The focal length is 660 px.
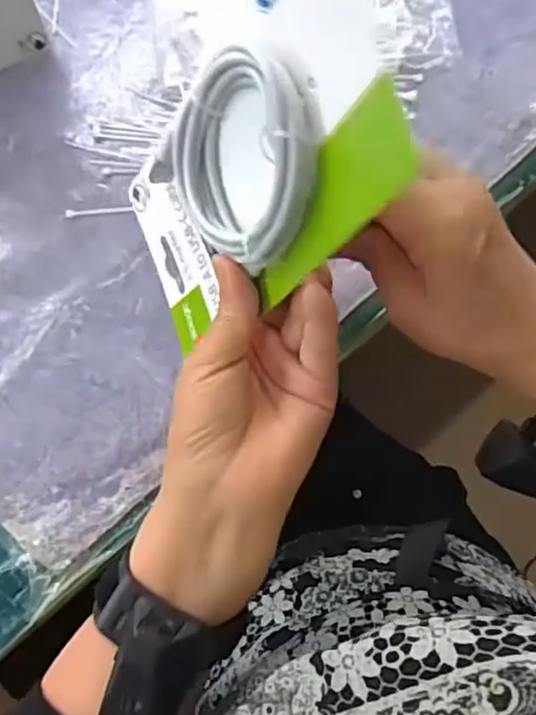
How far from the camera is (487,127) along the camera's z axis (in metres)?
0.45

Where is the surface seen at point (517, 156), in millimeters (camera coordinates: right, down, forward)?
(164, -130, 449)

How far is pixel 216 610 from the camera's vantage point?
0.30m

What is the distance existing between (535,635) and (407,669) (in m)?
0.05

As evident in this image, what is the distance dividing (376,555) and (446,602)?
0.10 m

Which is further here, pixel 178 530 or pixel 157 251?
pixel 157 251

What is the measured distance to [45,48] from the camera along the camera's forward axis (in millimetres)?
446

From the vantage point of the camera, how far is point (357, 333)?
1.348ft

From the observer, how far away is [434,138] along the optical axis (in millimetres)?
450

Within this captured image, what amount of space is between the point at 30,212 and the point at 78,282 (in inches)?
2.12

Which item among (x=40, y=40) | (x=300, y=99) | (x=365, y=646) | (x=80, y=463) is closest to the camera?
(x=300, y=99)

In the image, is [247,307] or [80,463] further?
[80,463]

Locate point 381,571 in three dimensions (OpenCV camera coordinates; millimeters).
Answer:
(75, 142, 421)

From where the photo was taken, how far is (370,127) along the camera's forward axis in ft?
0.71

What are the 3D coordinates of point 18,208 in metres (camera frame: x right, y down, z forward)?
(-0.155, -0.091, 0.426)

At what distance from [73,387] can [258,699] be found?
0.22 meters

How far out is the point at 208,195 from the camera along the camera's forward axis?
0.30 meters

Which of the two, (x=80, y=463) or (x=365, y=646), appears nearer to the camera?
(x=365, y=646)

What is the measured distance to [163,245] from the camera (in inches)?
13.75

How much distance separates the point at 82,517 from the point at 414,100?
0.34m

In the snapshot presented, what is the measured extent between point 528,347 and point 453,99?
0.741ft

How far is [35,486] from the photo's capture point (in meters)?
0.39

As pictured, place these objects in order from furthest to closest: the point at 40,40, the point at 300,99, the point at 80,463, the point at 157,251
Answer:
the point at 40,40 > the point at 80,463 > the point at 157,251 > the point at 300,99
